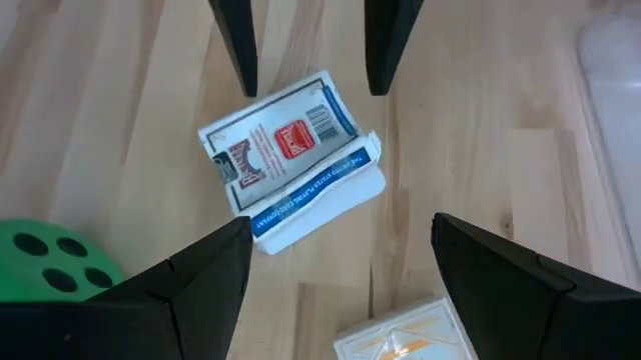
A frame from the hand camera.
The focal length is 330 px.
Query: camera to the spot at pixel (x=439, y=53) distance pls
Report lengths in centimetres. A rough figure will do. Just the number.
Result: 24
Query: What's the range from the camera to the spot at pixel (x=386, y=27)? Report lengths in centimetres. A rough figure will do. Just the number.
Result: 15
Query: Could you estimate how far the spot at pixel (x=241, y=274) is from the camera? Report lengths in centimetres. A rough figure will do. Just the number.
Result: 9
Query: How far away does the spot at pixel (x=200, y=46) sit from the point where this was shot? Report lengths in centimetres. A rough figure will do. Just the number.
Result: 25
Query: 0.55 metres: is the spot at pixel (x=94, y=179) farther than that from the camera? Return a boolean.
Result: False
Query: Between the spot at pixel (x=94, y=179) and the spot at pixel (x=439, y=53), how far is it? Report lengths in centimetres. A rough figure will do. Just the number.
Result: 26
